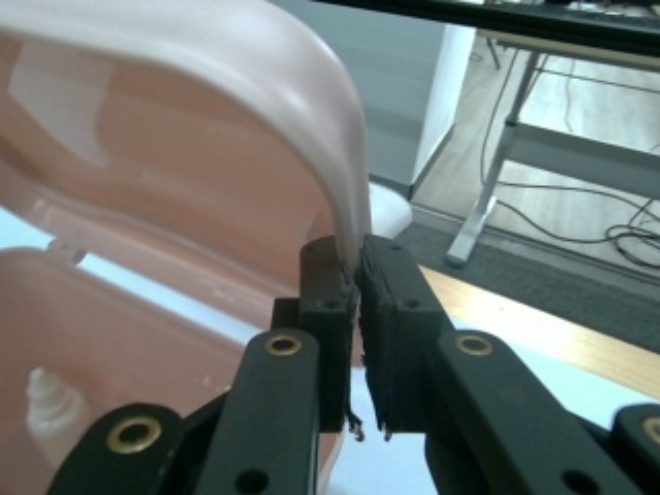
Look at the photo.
- how far away is point (417, 397) from the camera in this shot
Give it in cm.
- 8 cm
- I need to know if point (475, 262) is closer than 69 cm to the camera.
- no
- In terms of distance to the camera, which is greater: point (584, 155) or point (151, 328)?
- point (584, 155)
